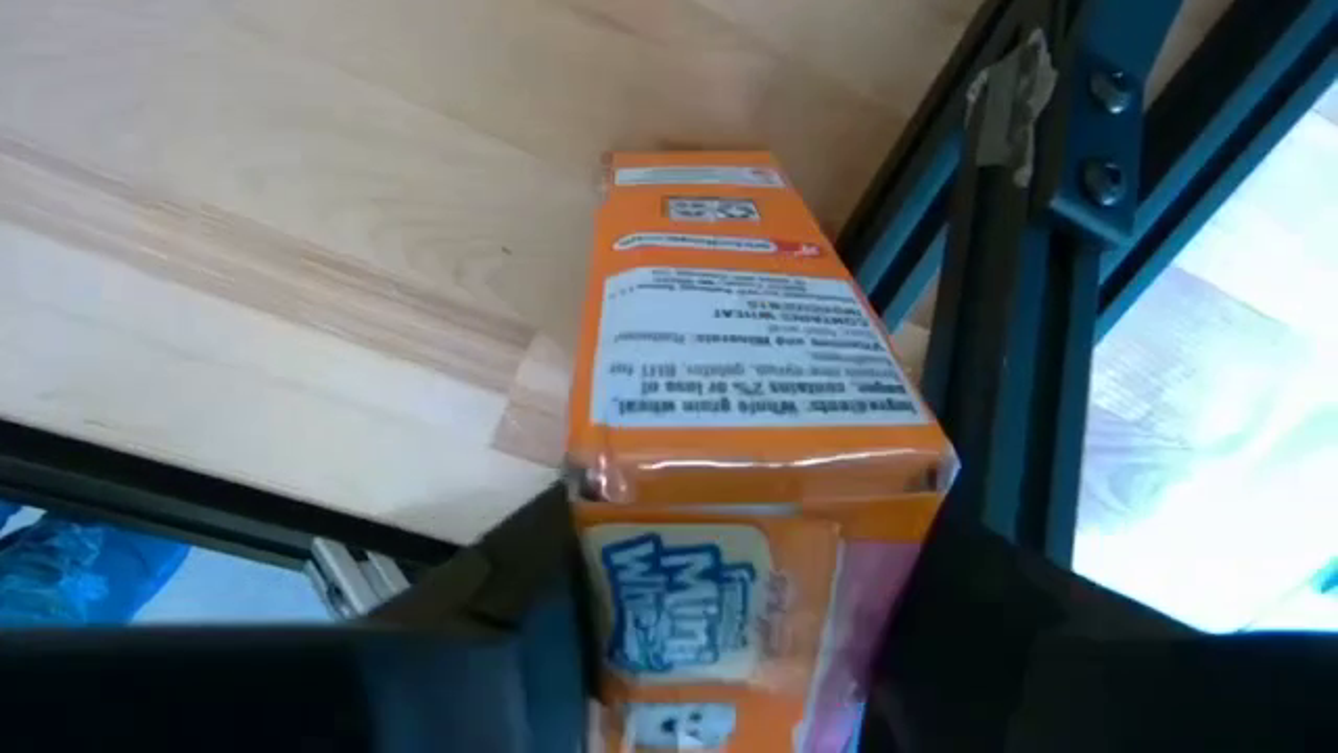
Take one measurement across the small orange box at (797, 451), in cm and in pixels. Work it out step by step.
Physical span ≈ 4.0 cm
Edge pixels: (565, 451), (954, 451)
Span in pixels = 954 - 565 = 389 px
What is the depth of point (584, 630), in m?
0.084
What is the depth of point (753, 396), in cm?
7.4
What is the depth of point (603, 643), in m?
0.077
